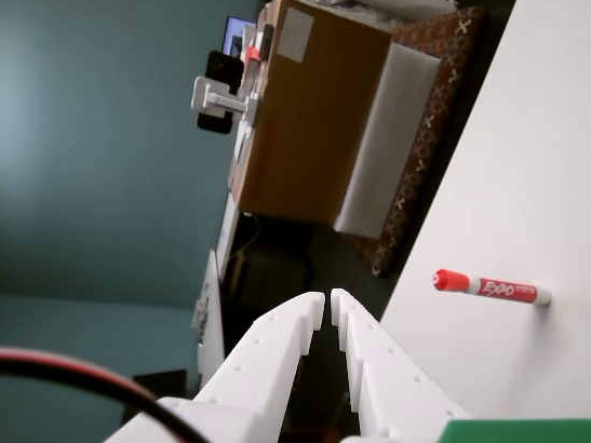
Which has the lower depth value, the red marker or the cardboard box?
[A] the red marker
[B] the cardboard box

A

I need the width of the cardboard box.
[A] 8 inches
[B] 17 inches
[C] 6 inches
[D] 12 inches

A

